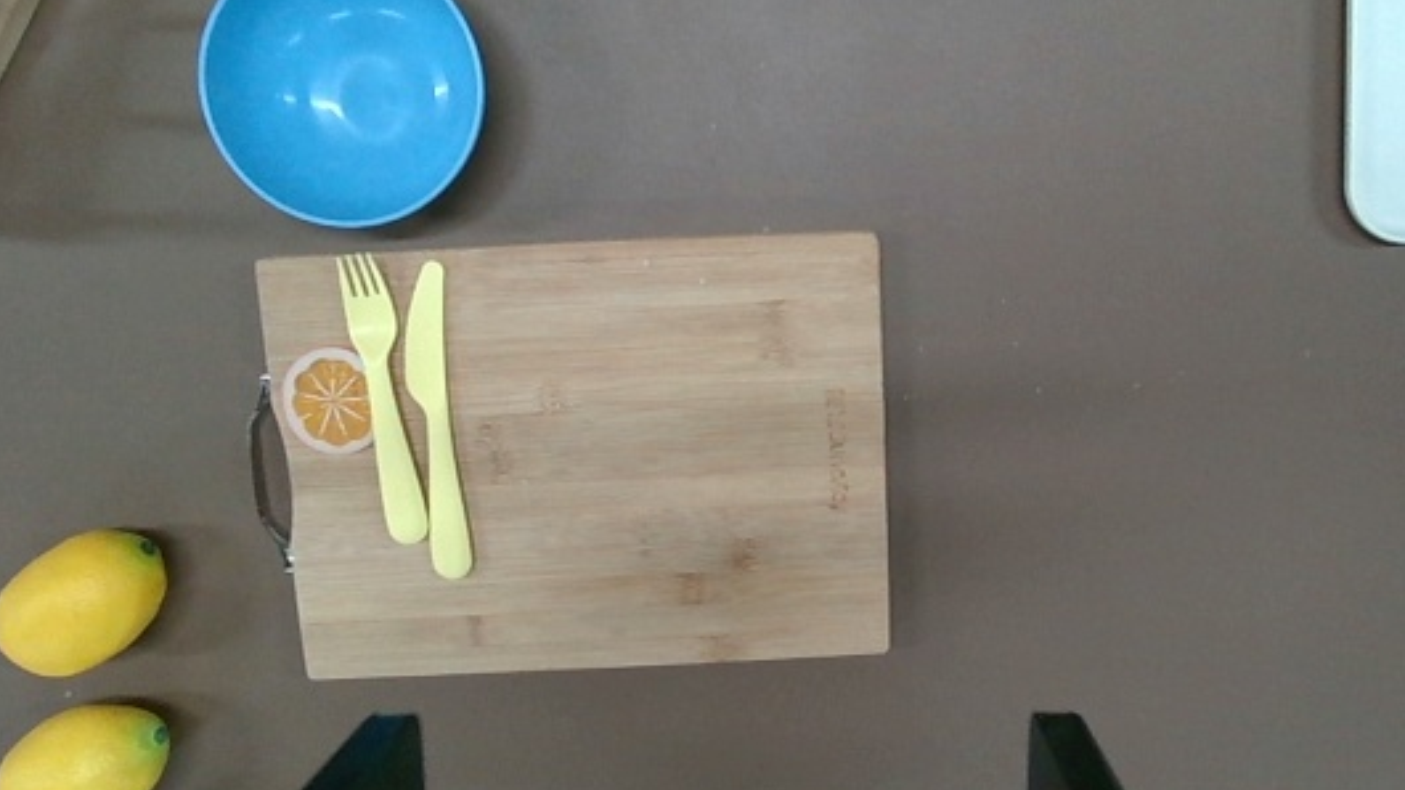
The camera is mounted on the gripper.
### Between saying the blue bowl @ (340, 78) is on the photo's right and saying it is on the photo's left, which is the mistake, the first or the second?
The first

### Claim one: the orange @ (327, 409) is longer than the blue bowl @ (340, 78). Claim two: the orange @ (327, 409) is shorter than the blue bowl @ (340, 78). Which one can be rejected, claim two or claim one?
Claim one

### Which would be more likely to stick out past the edges of a small coaster if placed on it, the orange @ (327, 409) or the blue bowl @ (340, 78)?
The blue bowl

### If the camera swivels sideways, in which direction, left or right, is the orange @ (327, 409) lost before it is ever centred?
Right

